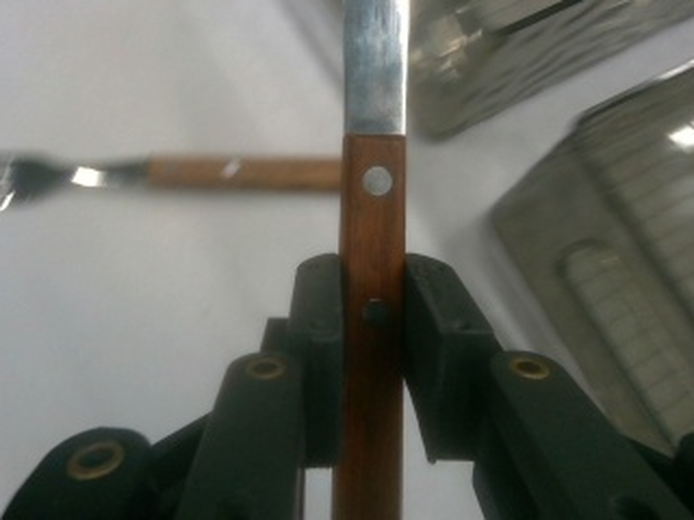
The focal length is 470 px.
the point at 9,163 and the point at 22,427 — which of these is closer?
the point at 22,427

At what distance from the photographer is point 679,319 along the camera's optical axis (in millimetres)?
139

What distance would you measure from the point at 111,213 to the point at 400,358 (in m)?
0.170

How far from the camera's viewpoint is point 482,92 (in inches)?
7.76

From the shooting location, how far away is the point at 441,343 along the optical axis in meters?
0.068

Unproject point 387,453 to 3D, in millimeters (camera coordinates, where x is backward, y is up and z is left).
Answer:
(-91, -37, -8)

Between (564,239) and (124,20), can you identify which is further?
(124,20)

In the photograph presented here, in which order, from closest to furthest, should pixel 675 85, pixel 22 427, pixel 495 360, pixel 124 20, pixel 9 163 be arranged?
pixel 495 360, pixel 675 85, pixel 22 427, pixel 9 163, pixel 124 20

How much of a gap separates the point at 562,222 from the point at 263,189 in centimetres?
12.1

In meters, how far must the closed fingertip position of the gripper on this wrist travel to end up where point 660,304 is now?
0.095

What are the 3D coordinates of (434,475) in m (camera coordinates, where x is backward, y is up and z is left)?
(-0.193, -0.088, -0.036)

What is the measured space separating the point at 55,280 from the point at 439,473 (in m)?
0.182

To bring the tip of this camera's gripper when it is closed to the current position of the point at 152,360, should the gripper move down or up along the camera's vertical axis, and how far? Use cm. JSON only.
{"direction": "down", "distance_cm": 3.4}

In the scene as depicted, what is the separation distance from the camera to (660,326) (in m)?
0.148

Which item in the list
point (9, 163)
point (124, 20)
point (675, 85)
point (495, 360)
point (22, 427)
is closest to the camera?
point (495, 360)

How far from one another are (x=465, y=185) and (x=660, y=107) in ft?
0.269

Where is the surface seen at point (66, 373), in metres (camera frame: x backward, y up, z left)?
(-0.190, -0.048, 0.117)

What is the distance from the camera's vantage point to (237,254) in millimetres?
209

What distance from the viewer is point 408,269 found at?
0.088 m

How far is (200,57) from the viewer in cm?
23.1

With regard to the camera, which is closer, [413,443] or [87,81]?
[413,443]

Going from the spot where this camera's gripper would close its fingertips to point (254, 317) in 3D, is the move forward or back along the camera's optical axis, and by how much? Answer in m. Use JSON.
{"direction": "forward", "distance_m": 0.090}

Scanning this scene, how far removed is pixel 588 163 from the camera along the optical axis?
0.144 metres

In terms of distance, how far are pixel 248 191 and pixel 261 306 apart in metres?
0.054

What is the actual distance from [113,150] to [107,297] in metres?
0.070

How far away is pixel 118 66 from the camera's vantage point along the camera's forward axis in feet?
0.742

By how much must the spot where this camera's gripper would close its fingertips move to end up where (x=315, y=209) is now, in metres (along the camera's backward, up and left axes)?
(-0.105, 0.032, 0.019)
